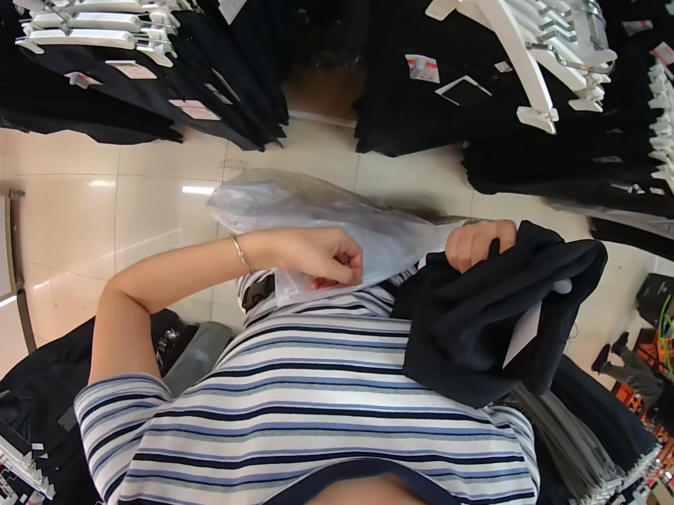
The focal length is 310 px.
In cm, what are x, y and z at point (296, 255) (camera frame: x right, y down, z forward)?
(-4.4, 0.3, 32.7)

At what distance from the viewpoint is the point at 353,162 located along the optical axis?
4.480 feet

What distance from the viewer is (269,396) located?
0.190m

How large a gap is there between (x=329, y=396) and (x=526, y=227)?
0.214 metres

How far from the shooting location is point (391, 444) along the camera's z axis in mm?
182

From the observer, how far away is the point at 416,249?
1.502 ft

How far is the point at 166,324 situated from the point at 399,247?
1339 millimetres

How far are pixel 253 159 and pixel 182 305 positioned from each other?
2.798 feet

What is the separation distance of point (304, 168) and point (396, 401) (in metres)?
1.284

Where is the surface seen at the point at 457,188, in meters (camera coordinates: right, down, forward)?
(0.601, -0.316, 1.412)

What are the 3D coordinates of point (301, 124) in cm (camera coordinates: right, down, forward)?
(-15.0, -58.1, 130.3)

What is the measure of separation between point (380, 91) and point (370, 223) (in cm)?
49.2

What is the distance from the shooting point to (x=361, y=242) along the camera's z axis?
0.434 meters

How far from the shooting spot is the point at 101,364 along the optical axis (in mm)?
208

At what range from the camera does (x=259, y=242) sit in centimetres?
31.9

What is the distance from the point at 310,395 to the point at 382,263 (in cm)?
24.4

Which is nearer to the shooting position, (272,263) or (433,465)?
(433,465)

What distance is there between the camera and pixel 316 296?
1.144ft

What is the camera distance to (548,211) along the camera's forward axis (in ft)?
4.897
